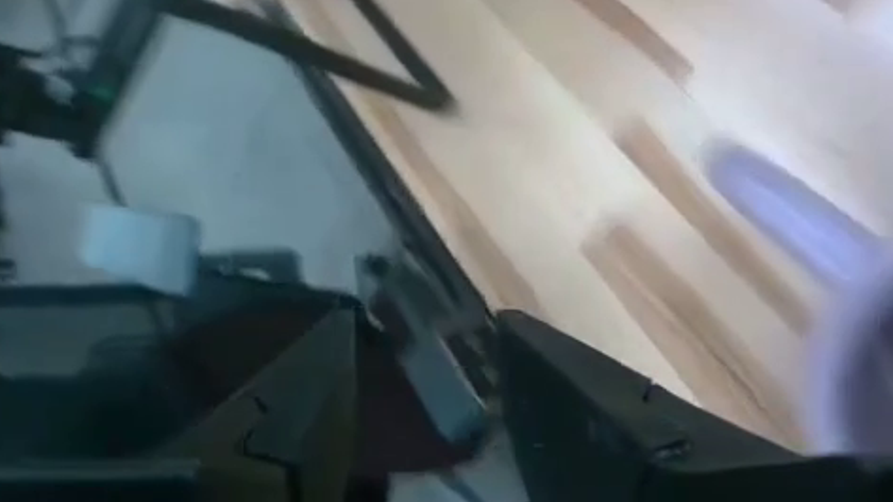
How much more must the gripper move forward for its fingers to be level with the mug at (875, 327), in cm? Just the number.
2.0
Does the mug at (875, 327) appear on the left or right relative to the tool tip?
right
